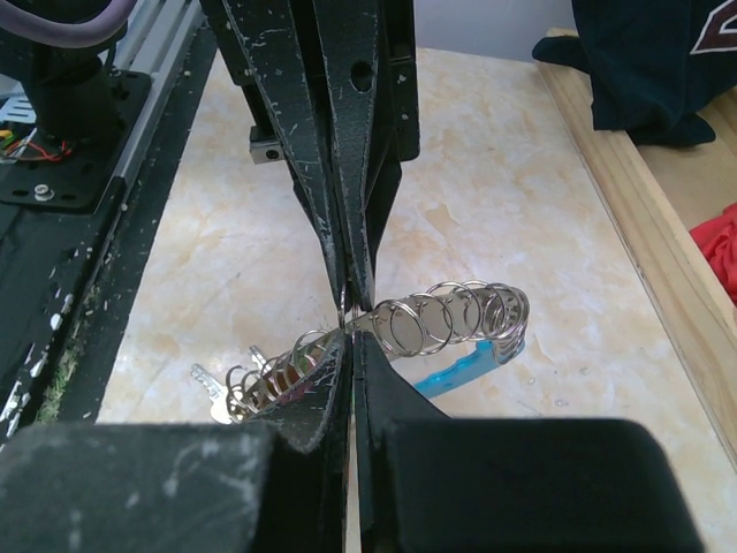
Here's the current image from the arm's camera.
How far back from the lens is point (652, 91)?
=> Looks like 43.5 cm.
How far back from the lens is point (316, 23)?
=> Looks like 14.4 cm.
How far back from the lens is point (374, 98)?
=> Looks like 15.2 cm.
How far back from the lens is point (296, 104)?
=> Looks like 15.0 cm.
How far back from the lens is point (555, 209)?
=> Looks like 45.5 cm.
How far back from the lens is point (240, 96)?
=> Looks like 49.0 cm.
